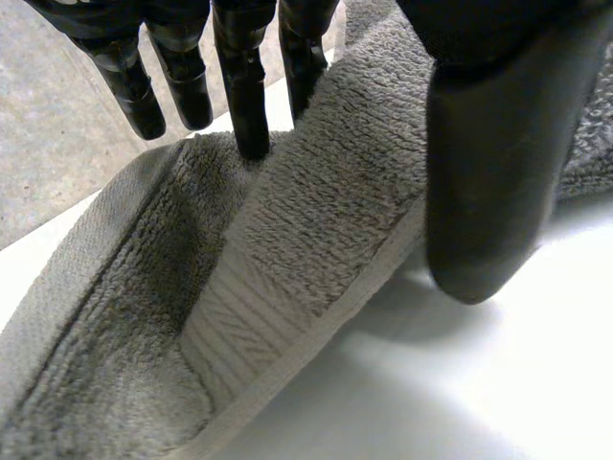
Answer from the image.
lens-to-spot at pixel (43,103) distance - 0.484 m
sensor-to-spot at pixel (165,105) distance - 0.579 m
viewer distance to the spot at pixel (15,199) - 0.480 m
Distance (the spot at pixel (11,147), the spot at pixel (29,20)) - 0.157 m
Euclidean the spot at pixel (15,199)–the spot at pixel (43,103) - 0.129 m
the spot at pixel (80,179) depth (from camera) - 0.523 m
